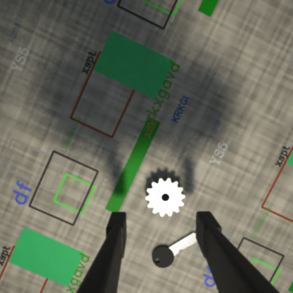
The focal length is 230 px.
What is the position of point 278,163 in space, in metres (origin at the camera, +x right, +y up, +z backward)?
(0.108, -0.014, -0.189)

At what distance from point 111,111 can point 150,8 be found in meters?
0.083

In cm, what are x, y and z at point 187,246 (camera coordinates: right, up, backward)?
(3.5, -8.4, -19.3)

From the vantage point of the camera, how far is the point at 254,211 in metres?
0.192

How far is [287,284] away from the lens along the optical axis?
19.8cm

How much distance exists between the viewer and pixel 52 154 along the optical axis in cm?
18.3

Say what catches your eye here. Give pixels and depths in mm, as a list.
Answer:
- key (172, 251): 190 mm
- gear (166, 200): 177 mm

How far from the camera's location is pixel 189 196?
0.189 metres

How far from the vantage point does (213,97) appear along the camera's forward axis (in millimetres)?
183

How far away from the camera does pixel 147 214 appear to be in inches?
7.46

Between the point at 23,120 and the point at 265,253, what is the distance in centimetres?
22.7

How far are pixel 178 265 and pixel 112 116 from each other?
136 millimetres

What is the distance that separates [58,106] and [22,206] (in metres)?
0.086

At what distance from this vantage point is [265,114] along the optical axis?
18.5 centimetres

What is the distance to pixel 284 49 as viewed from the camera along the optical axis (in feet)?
0.593
